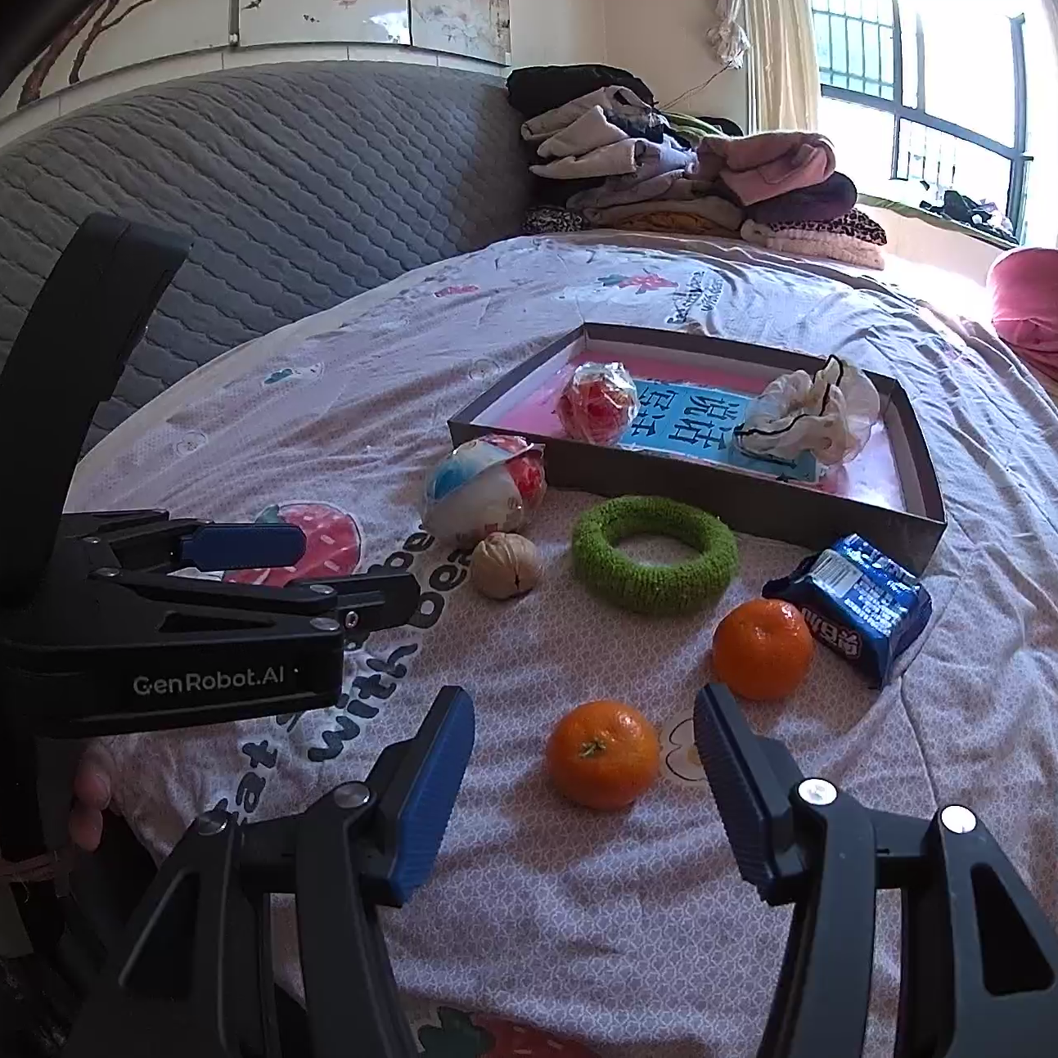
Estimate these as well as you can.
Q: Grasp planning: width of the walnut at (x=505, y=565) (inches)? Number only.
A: 1.3
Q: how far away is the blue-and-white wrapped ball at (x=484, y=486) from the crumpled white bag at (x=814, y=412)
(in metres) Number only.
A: 0.208
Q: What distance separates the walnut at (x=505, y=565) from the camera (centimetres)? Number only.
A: 21.4
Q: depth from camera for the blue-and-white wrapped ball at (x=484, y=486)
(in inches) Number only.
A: 9.0
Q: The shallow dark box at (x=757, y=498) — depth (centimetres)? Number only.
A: 25.0
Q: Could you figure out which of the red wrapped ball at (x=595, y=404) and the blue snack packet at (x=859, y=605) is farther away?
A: red wrapped ball
